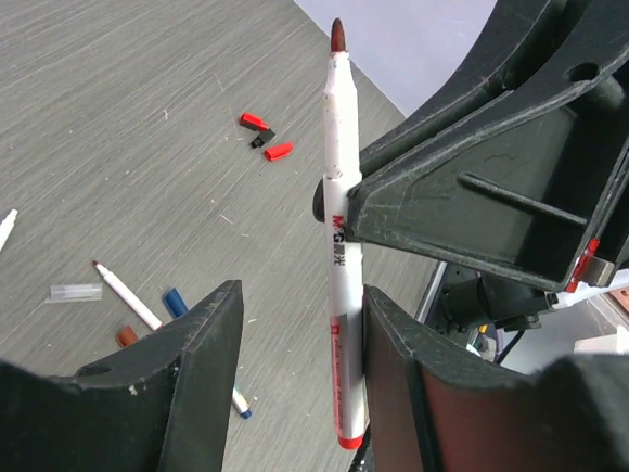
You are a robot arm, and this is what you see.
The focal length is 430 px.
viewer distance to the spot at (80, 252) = 0.377 meters
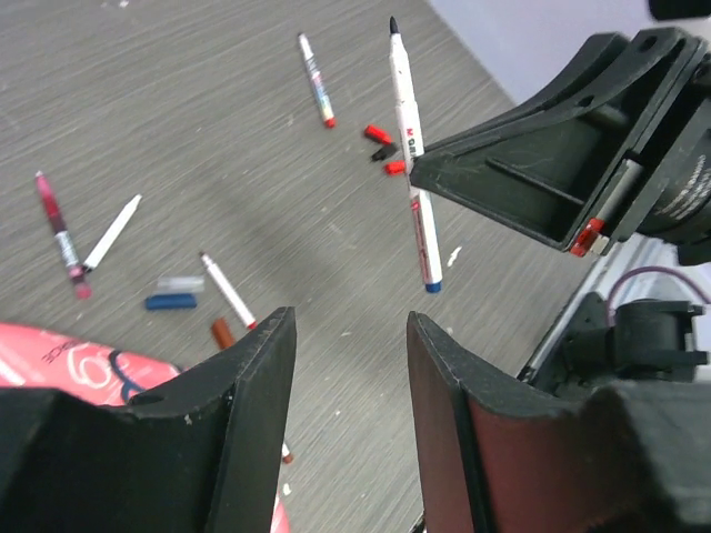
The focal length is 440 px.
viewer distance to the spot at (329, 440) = 0.405 meters
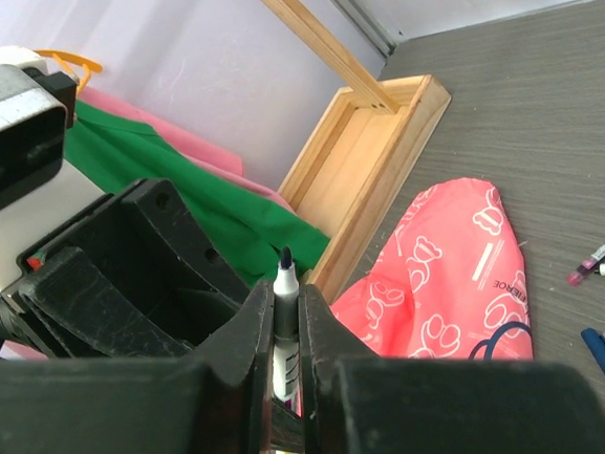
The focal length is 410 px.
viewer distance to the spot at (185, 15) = 0.676 meters
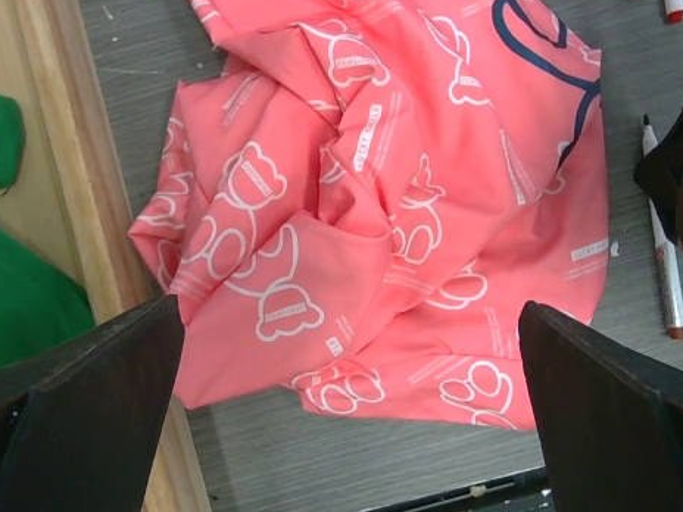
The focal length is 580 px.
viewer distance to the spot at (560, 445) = 0.121 meters
